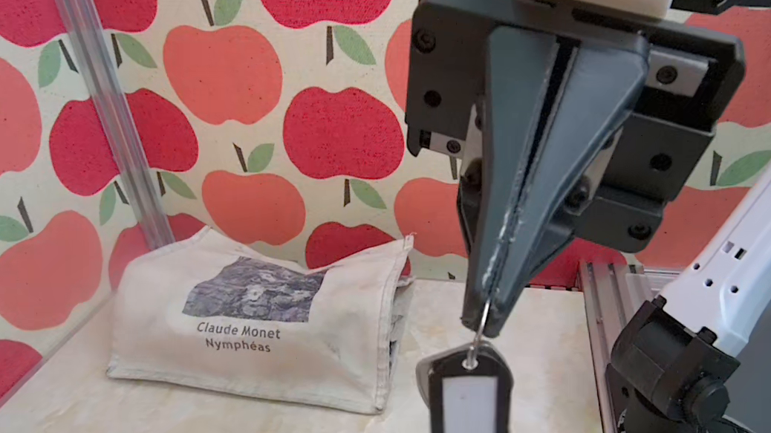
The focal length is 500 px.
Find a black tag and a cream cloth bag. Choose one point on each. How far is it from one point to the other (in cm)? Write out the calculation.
Black tag: at (469, 396), depth ≈ 12.7 cm
Cream cloth bag: at (237, 322), depth ≈ 59.1 cm
Difference in the image plane ≈ 19.9 cm
Depth difference = 59.1 - 12.7 = 46.4 cm
Straight-line distance = √(difference in the image plane² + depth difference²) = √(19.9² + 46.4²) = 50.5 cm
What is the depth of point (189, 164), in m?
0.833
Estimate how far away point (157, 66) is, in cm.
75.3
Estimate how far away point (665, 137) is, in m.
0.162
